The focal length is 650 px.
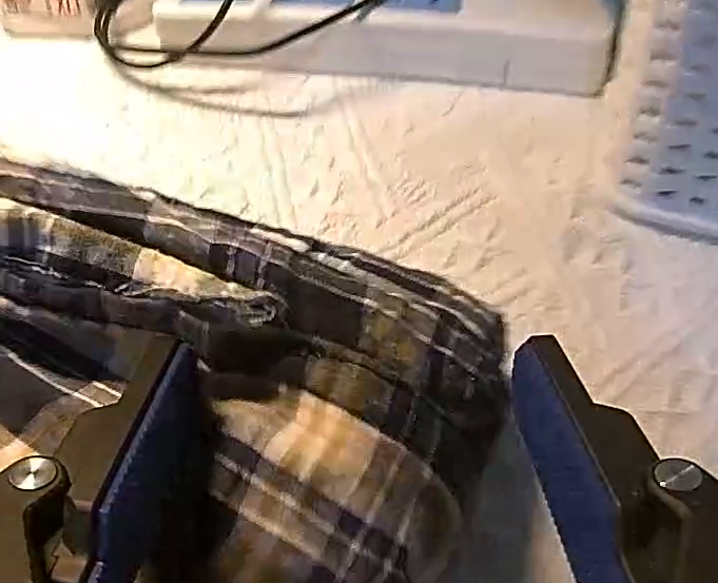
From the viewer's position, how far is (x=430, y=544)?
0.113 metres

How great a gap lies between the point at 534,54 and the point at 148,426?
197mm

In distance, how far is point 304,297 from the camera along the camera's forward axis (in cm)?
12.5

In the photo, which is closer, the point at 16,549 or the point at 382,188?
the point at 16,549

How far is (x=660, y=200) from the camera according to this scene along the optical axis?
0.602 feet

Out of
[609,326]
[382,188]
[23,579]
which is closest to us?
[23,579]

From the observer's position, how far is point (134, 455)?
85mm

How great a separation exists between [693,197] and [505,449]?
9.6cm

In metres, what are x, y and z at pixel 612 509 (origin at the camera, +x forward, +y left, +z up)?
(0.076, -0.032, -0.029)

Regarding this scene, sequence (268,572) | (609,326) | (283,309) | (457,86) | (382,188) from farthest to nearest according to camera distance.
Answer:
(457,86), (382,188), (609,326), (283,309), (268,572)

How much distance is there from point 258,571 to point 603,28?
0.215 meters

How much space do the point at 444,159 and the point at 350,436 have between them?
129mm

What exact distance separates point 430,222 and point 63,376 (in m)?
0.118

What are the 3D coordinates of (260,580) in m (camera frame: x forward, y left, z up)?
(0.097, 0.015, -0.047)

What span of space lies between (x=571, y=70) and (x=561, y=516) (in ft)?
0.601

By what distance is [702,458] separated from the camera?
144 millimetres

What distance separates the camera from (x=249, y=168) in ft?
0.719

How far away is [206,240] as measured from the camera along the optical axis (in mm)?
128

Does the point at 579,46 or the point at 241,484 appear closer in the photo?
the point at 241,484

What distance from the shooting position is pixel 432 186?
0.683 ft

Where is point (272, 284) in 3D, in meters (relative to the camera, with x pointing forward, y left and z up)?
(0.125, 0.017, 0.001)

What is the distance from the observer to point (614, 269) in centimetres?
18.2

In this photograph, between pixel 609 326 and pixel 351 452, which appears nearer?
pixel 351 452
